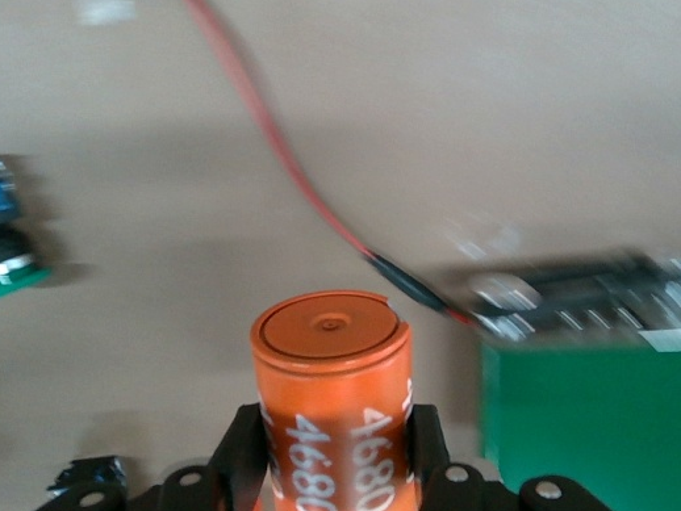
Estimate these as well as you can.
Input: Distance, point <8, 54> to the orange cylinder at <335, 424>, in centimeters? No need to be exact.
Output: about 28cm
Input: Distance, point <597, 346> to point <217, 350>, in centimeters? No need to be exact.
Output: about 23cm
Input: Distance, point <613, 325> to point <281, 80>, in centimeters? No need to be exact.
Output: about 22cm
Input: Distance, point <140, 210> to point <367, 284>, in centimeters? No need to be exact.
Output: about 14cm
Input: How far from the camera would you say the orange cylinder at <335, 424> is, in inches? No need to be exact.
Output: about 5in
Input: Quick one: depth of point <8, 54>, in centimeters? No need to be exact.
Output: about 28cm
